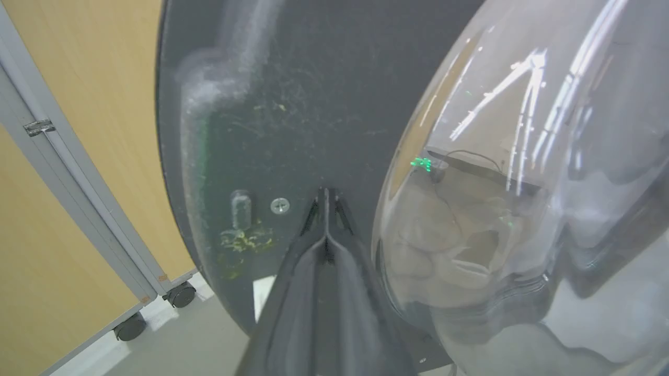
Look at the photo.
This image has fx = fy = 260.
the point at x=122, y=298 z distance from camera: 50.8 cm
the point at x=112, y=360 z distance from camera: 49.8 cm
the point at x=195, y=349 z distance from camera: 51.2 cm
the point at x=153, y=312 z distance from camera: 57.9 cm
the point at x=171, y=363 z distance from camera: 48.7 cm
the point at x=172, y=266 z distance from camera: 53.9 cm
